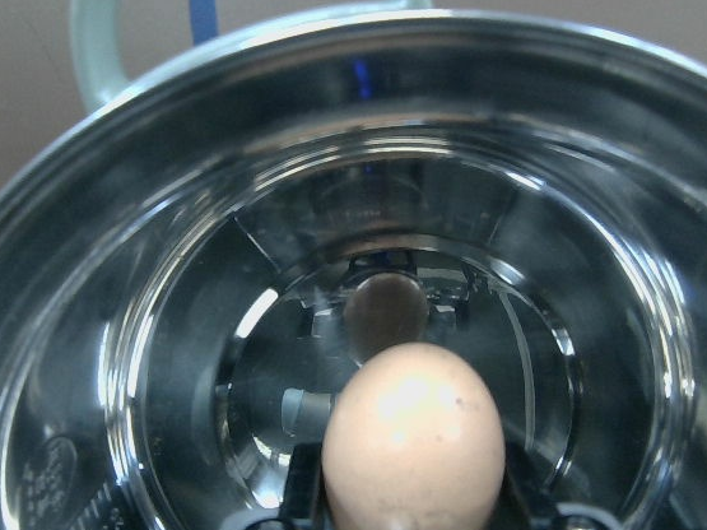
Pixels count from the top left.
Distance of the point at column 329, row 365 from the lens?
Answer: About 21.9 centimeters.
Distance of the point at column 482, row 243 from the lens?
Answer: About 20.5 centimeters.
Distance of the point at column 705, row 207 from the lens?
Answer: About 12.8 centimeters.
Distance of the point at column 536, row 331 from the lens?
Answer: About 21.4 centimeters.
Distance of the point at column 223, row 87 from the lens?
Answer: About 10.7 centimeters.
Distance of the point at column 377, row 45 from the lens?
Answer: About 10.4 centimeters.
